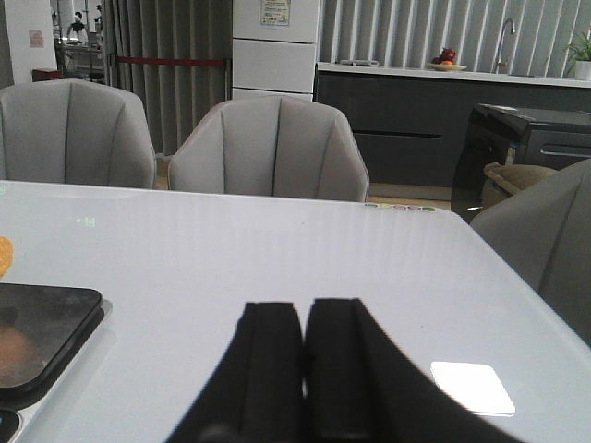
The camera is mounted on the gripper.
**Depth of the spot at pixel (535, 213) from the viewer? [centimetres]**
Close to 74.7 cm.

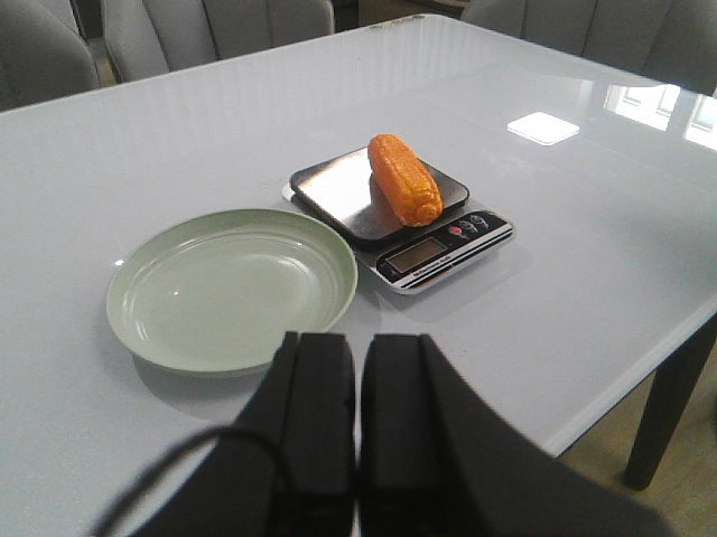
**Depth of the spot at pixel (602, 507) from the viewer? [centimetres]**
Close to 6.2 cm.

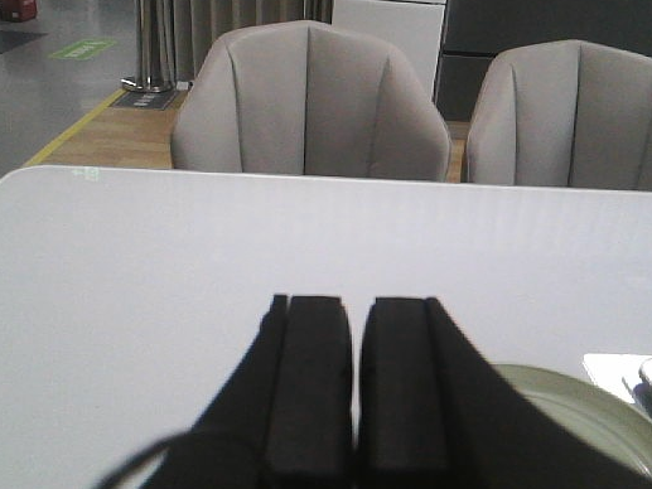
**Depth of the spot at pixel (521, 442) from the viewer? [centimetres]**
Close to 7.1 cm.

